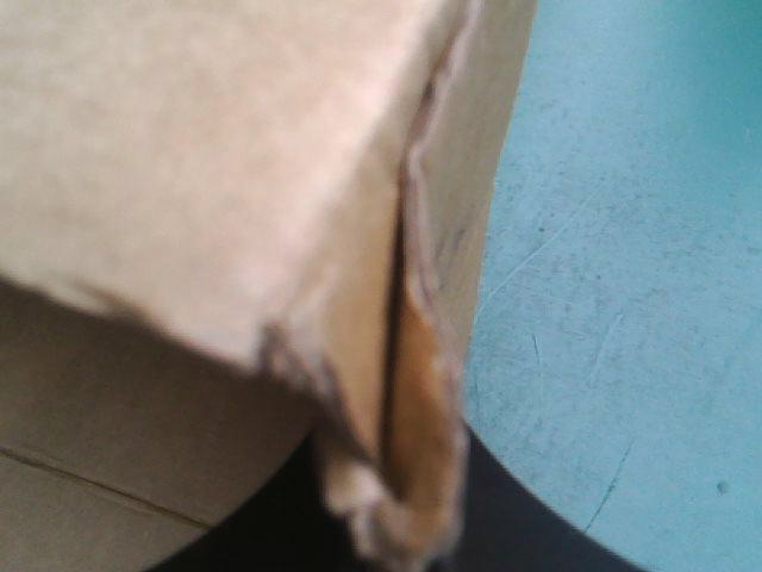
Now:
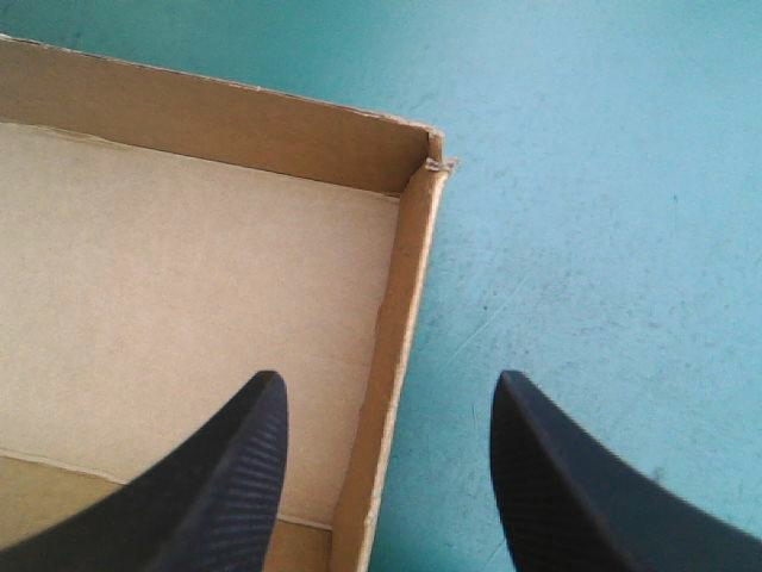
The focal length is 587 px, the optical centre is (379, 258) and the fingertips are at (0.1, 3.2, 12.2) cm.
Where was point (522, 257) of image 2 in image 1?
[581, 180]
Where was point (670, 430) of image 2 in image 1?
out of view
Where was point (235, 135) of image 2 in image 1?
out of view
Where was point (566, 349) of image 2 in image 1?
[648, 274]
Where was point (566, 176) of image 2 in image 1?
[623, 105]
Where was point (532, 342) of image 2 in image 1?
[604, 266]
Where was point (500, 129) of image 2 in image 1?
[544, 67]
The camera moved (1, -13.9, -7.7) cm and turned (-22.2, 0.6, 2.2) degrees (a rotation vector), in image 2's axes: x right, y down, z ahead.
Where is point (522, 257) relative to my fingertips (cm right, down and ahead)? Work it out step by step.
Same point in image 1: (581, 180)
Lens distortion: small
Without the rotation = (581, 180) rotated by (22.2, -0.6, -2.2) degrees = (594, -86)
Disparity in y = -86 - 257 = -343 px
Pixels from centre = -86 - 258 = -344 px
Depth = (focal length · move down - pixels from centre · move ahead) / disparity = (587 · (-13.9) - (-344) · (-7.7)) / (-343) = (-8159.3 - 2648.8) / (-343) = -10808.1 / (-343) = 31.5 cm
Right of the camera = (x - centre x) · depth / focal length = (522 - 379) · 31.5 / 587 = 7.7 cm
Down from the camera = (y - centre y) · depth / focal length = (257 - 258) · 31.5 / 587 = -0.1 cm
Offset = (right, down, depth) - fingertips = (7.7, -0.1, 31.5) - (0.1, 3.2, 12.2) = (7.6, -3.3, 19.3) cm
Would closing now pinch that exact spot? no
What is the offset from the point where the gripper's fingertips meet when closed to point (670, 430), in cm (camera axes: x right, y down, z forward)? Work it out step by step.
Same point in image 1: out of view, so can't triangulate
Depth by eye ≈ 30.2 cm
Right of the camera ≈ 14.8 cm
Down from the camera ≈ 8.8 cm
Offset = (right, down, depth) - fingertips = (14.8, 8.8, 30.2) - (0.1, 3.2, 12.2) = (14.7, 5.6, 18.0) cm
Would closing now pinch that exact spot? no
